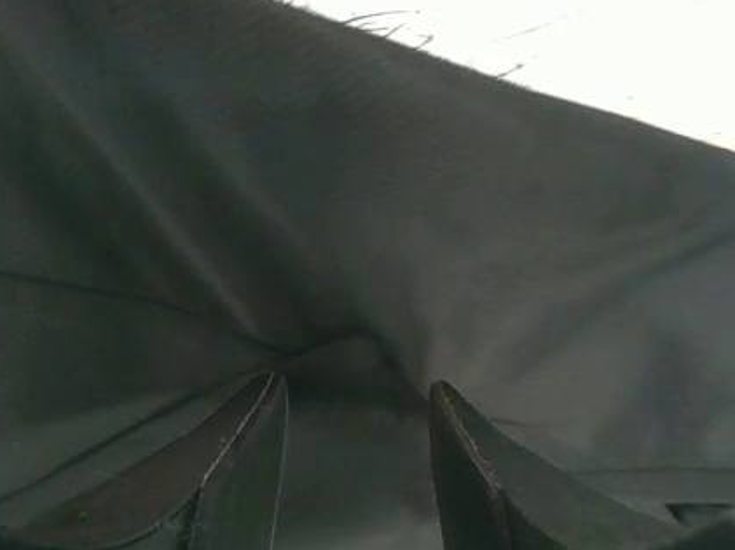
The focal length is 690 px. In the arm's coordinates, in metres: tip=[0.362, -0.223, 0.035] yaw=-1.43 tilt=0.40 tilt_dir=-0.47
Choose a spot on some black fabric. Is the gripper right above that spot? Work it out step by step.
Black fabric: at (117, 187)
Where the gripper would land: (340, 358)
Offset right in the picture ≈ -0.042 m
Offset up in the picture ≈ 0.046 m
Picture right, in the arm's axes = (cos(yaw), sin(yaw)) = (cos(-1.43), sin(-1.43)) = (0.140, -0.990)
Picture up, in the arm's axes = (-sin(yaw), cos(yaw)) = (0.990, 0.140)
Move = offset right * picture right + offset up * picture up = -0.042 * (0.140, -0.990) + 0.046 * (0.990, 0.140) = (0.040, 0.048) m
Goal = tip + move = (0.362, -0.223) + (0.040, 0.048) = (0.402, -0.175) m
Length of the move = sqrt(0.040^2 + 0.048^2) = 0.062 m
Lined up (within 0.02 m)? 0.062 >= 0.02, so no
